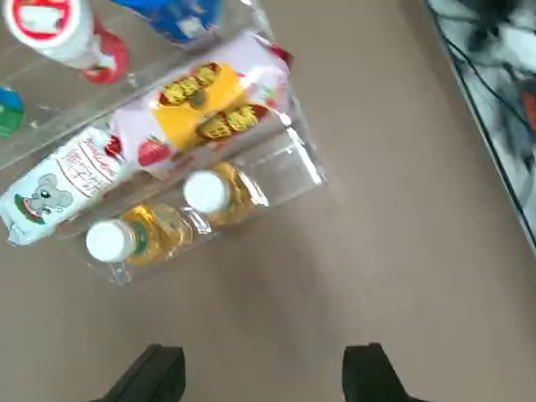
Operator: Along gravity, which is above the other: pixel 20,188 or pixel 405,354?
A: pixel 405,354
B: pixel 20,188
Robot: B
